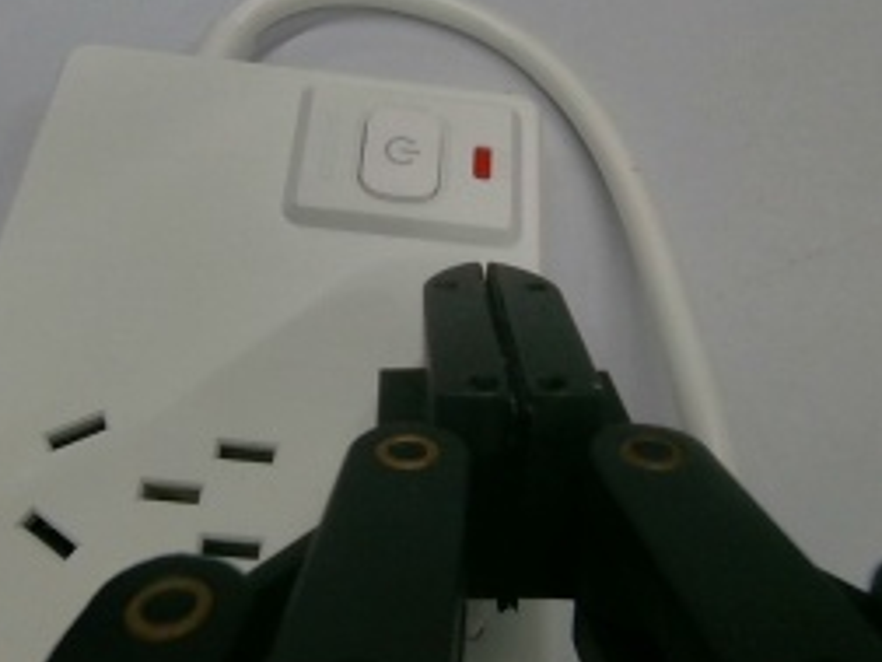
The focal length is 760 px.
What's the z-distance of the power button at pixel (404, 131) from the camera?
13.0 centimetres

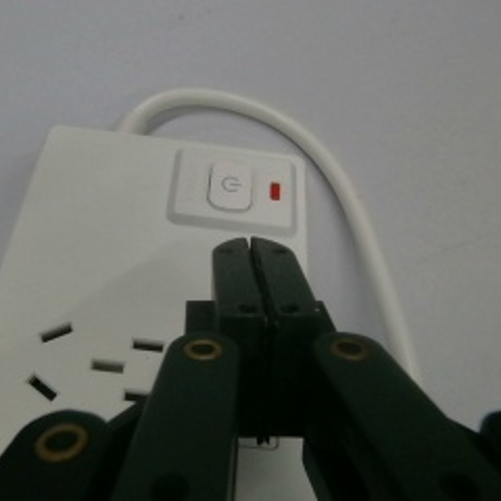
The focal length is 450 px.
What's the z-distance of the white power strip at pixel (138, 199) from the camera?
13.6 centimetres

